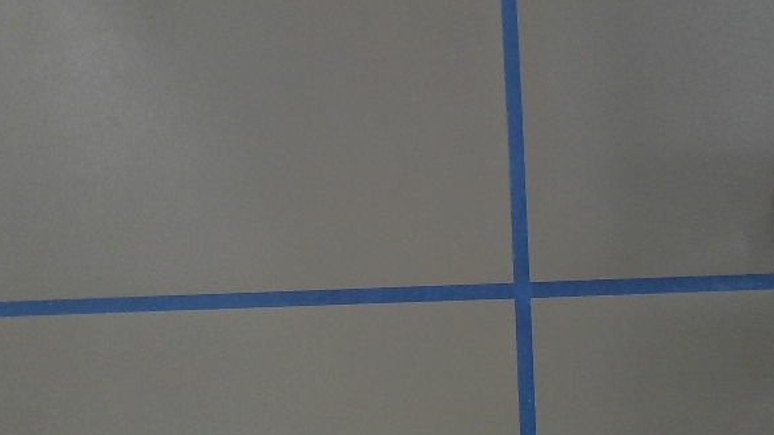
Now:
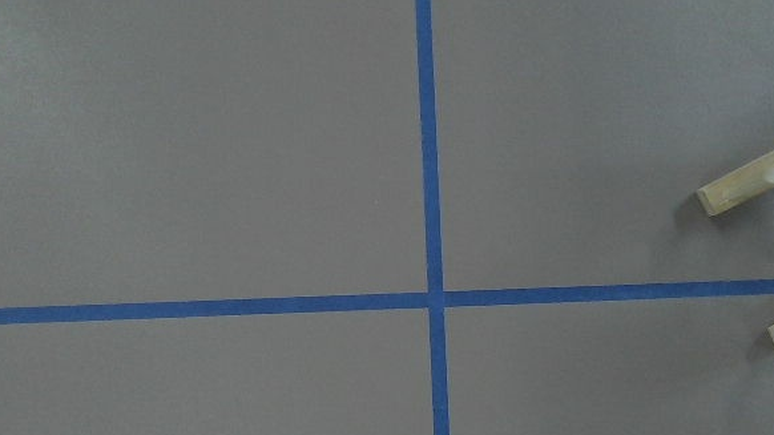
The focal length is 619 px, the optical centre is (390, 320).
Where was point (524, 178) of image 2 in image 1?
[613, 168]
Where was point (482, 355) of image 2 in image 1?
[569, 348]
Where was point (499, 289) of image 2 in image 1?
[587, 280]
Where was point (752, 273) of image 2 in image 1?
out of view
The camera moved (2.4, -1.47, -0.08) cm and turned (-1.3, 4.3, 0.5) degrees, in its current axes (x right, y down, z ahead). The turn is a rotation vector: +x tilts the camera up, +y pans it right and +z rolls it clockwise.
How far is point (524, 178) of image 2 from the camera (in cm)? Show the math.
In image 1: (613, 168)
Lens distortion: small
With the camera's turn undone = (613, 168) rotated by (1.3, -4.3, -0.5) degrees = (562, 155)
Disparity in x = 562 − 524 = 38 px
Pixels from centre = 562 − 390 = 172 px
Depth = (focal length × move right − pixels from centre × move ahead) / disparity = (619 × 2.4 − 172 × (-0.08)) / 38 = (1485.6 − (-13.76)) / 38 = 1499.36 / 38 = 39.5 cm
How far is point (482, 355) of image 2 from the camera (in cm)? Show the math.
In image 1: (569, 348)
Lens distortion: small
With the camera's turn undone = (569, 348) rotated by (1.3, -4.3, -0.5) degrees = (520, 332)
Disparity in x = 520 − 482 = 38 px
Pixels from centre = 520 − 390 = 130 px
Depth = (focal length × move right − pixels from centre × move ahead) / disparity = (619 × 2.4 − 130 × (-0.08)) / 38 = (1485.6 − (-10.4)) / 38 = 1496 / 38 = 39.4 cm
